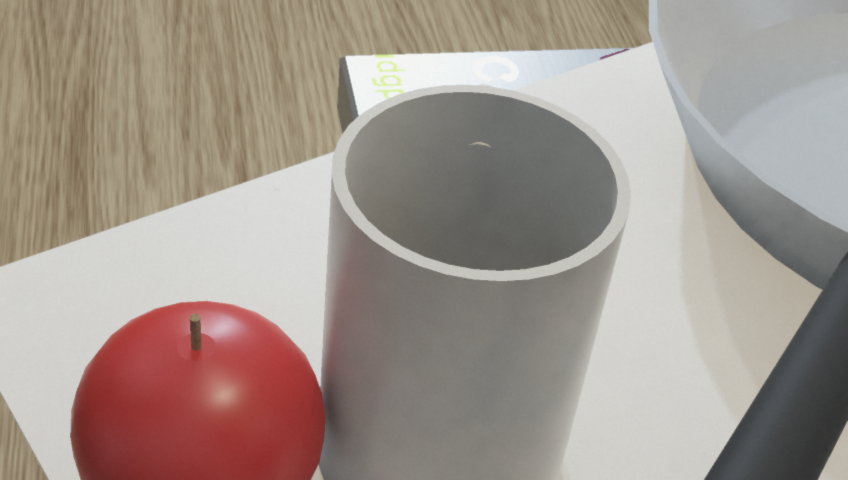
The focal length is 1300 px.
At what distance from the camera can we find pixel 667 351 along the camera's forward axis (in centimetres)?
40.2

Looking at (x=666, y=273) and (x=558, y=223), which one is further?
(x=666, y=273)

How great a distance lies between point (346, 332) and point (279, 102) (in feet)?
4.697

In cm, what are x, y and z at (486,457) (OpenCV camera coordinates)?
(1.5, 5.3, 31.5)

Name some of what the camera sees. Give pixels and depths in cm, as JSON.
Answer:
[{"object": "mug", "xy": [457, 333], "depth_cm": 28.4}]

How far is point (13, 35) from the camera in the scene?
176.8 cm

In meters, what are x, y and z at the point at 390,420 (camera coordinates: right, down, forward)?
(-0.008, 0.043, 0.311)

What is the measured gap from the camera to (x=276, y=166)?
1.618 metres

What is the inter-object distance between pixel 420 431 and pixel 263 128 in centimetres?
138.9

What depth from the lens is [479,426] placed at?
306mm

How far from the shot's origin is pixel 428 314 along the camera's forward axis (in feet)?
0.927

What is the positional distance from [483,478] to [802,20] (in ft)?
0.991

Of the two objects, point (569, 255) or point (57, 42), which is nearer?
point (569, 255)

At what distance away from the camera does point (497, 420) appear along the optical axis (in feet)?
1.003

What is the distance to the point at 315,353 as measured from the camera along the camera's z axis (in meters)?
0.389

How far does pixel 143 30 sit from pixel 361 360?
157.7cm

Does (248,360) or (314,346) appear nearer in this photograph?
(248,360)

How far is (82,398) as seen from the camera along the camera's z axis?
12.32 inches
